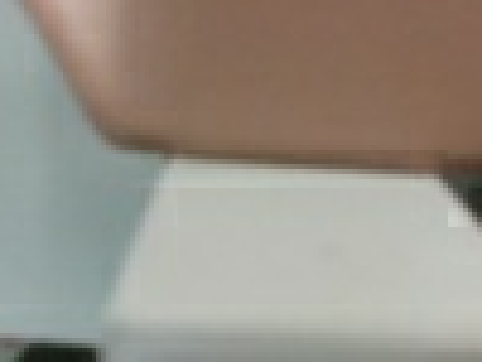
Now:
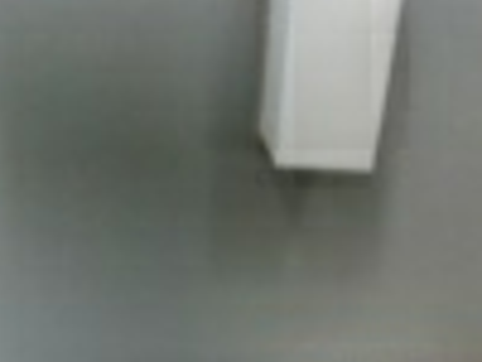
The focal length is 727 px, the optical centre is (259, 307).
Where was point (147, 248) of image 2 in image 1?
out of view
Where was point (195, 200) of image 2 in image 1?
out of view
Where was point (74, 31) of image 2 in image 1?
out of view
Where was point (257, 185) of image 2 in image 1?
out of view
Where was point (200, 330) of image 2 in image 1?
out of view
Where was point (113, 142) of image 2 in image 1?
out of view
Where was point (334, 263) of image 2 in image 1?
out of view
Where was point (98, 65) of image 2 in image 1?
out of view
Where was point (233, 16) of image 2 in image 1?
out of view
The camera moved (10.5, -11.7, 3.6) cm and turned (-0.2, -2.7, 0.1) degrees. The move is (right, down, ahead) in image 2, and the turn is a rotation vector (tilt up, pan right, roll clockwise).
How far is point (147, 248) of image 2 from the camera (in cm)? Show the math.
In image 1: out of view, so can't triangulate
Depth by eye ≈ 18.9 cm
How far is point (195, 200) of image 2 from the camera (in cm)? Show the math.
In image 1: out of view, so can't triangulate
Depth by eye ≈ 18.4 cm
